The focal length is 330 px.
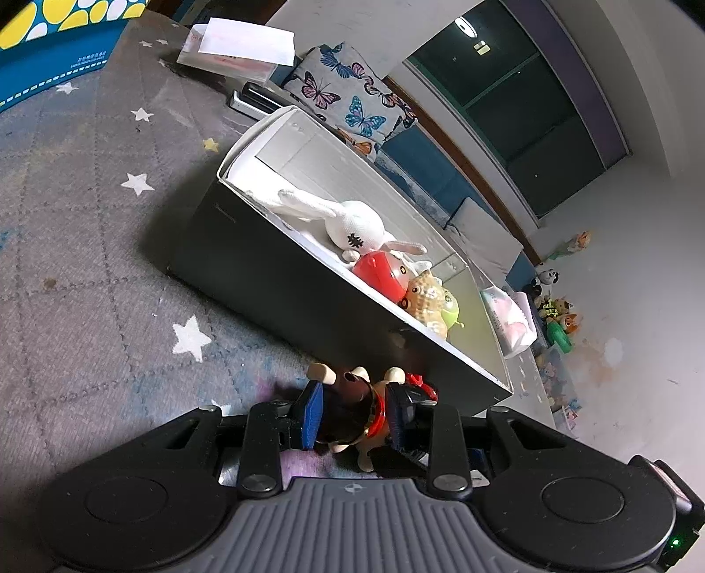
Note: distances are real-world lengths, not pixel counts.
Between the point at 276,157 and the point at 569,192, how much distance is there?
11.078ft

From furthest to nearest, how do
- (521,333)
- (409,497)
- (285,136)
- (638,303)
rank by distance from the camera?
(638,303) > (521,333) > (285,136) > (409,497)

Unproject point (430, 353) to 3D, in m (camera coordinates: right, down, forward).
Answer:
(0.048, 0.028, 0.207)

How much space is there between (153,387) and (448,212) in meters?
2.14

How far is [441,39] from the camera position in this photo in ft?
5.96

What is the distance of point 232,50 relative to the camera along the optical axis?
0.27 m

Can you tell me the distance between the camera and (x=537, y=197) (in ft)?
8.90

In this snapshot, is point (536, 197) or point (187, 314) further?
point (536, 197)

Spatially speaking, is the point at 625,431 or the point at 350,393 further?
the point at 625,431

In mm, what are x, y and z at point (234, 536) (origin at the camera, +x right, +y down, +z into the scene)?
(-21, 40, 45)

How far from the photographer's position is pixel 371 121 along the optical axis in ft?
4.72

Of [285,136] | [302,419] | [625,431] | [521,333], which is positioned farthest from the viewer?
[625,431]

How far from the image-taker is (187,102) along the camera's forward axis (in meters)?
0.26

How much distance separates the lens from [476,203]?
1.96m

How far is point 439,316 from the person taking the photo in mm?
288

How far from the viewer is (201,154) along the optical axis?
9.48 inches

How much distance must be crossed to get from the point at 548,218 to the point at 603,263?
860mm

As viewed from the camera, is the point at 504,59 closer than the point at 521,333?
No

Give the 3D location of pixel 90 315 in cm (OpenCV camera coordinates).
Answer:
(-12.8, 0.3, 12.0)

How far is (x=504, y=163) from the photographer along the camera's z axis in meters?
2.53

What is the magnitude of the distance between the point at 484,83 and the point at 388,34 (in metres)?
1.10

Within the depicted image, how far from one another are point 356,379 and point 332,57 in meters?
1.72

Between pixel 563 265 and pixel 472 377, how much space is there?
279.5 cm
